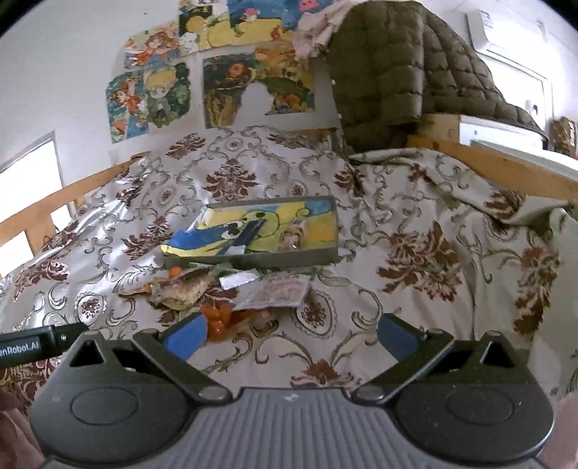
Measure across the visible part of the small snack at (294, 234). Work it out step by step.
Real size ~ 4.5 cm
Endpoints: (281, 232), (304, 236)
Apparent size = sqrt((304 - 281)**2 + (236 - 232)**2) = 23 px
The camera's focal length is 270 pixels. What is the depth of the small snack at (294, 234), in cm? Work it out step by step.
Distance = focal length * real size / apparent size = 270 * 4.5 / 23 = 52.8 cm
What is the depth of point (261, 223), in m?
0.637
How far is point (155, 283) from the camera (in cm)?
42.0
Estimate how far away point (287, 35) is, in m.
0.955
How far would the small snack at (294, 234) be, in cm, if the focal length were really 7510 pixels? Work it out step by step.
Distance = focal length * real size / apparent size = 7510 * 4.5 / 23 = 1469.3 cm
